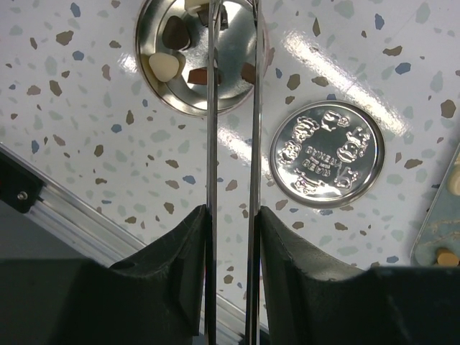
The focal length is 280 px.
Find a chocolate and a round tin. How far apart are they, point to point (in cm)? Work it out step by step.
Chocolate: pixel (176, 36), depth ≈ 30.5 cm
Round tin: pixel (328, 150), depth ≈ 35.1 cm
Gap across the image ≈ 21.6 cm
Depth gap = 35.1 − 30.5 = 4.6 cm
Total distance = √(gap across the image² + depth gap²) = √(21.6² + 4.6²) = 22.1 cm
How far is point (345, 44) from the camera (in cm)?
30.9
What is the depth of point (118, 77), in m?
0.359
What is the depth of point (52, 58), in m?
0.363
